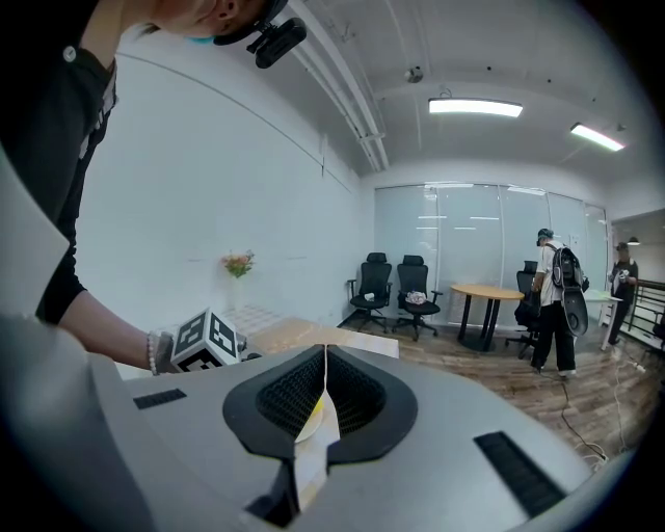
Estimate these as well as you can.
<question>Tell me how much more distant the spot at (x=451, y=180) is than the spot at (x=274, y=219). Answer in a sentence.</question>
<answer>The additional distance from the camera to the spot at (x=451, y=180), beyond the spot at (x=274, y=219), is 0.90 m.</answer>
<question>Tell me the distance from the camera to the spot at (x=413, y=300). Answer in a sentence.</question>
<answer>The z-distance from the camera to the spot at (x=413, y=300) is 2.11 m.</answer>
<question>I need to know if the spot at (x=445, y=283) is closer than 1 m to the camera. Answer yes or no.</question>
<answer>No</answer>
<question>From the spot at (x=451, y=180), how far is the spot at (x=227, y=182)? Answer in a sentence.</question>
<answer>Going straight from the spot at (x=451, y=180) to the spot at (x=227, y=182) covers 2.98 m.</answer>
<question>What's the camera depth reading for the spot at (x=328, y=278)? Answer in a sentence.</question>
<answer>The spot at (x=328, y=278) appears at a camera distance of 1.87 m.</answer>
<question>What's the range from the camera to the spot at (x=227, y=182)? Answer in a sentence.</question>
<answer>The spot at (x=227, y=182) has a depth from the camera of 0.76 m.</answer>
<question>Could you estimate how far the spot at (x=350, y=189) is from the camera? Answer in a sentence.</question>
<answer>The distance between the camera and the spot at (x=350, y=189) comes out to 2.29 m.</answer>
